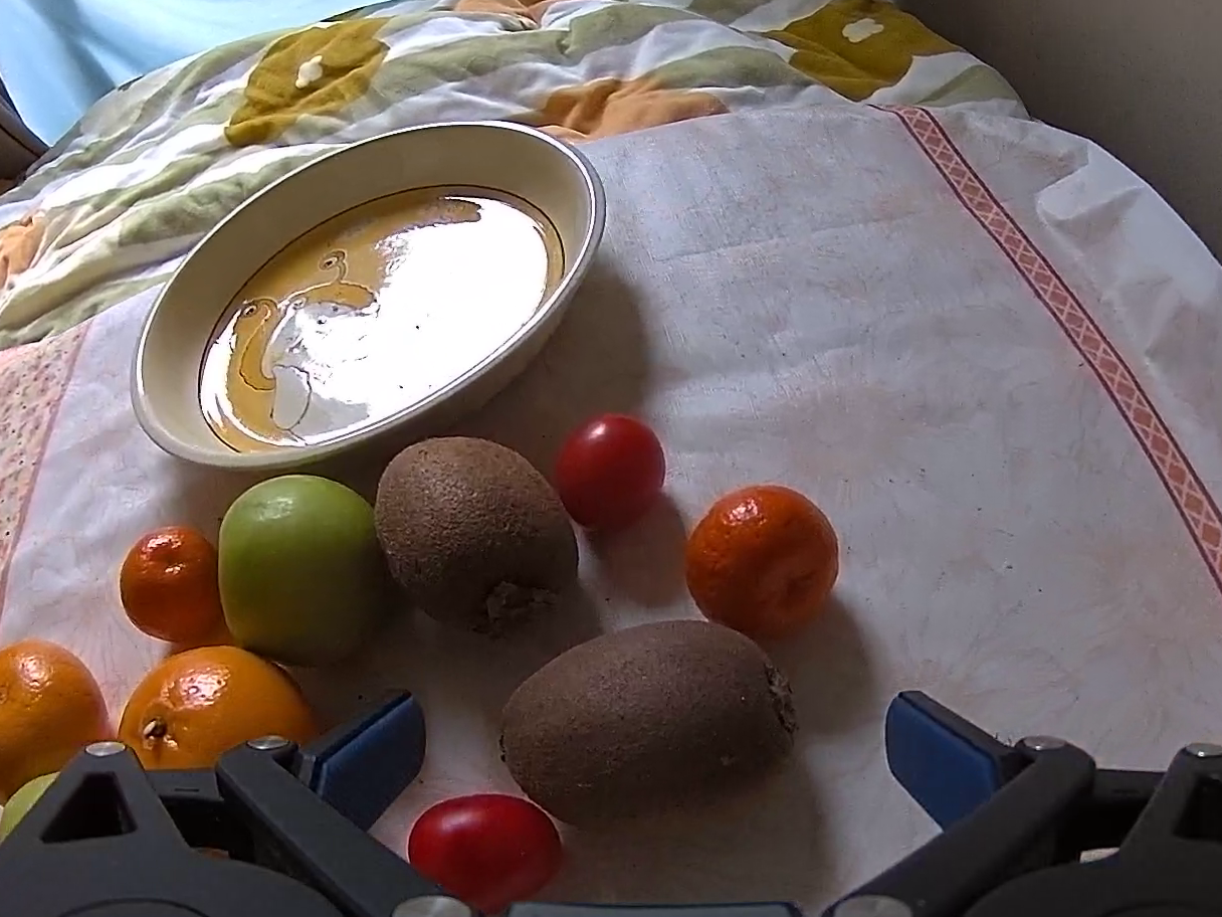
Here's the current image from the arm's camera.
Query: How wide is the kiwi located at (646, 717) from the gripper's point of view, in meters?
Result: Just about 0.041 m.
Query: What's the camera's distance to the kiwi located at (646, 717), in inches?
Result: 6.1 in from the camera.
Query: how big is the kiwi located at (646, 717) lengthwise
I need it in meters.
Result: Best guess, 0.066 m.
